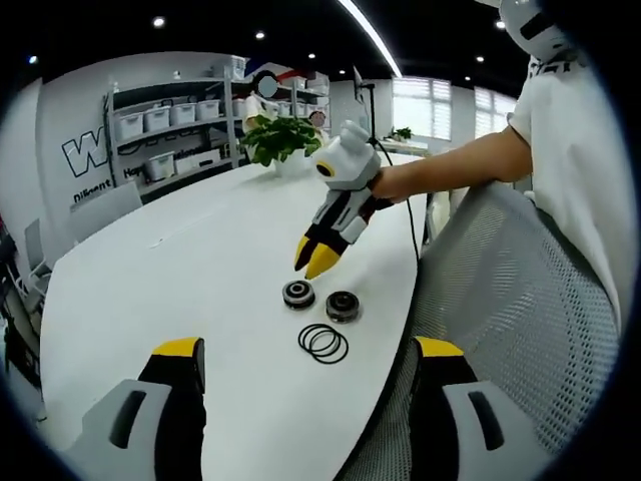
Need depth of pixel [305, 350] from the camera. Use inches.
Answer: I'd estimate 8.6 in.
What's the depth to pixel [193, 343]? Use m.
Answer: 0.090 m or so.
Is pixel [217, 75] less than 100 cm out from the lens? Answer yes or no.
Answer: No
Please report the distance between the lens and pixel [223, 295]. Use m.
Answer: About 0.298 m from the camera.
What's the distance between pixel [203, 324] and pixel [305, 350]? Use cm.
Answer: Approximately 14.6 cm.
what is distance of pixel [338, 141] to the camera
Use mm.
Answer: The camera is 237 mm from pixel [338, 141].
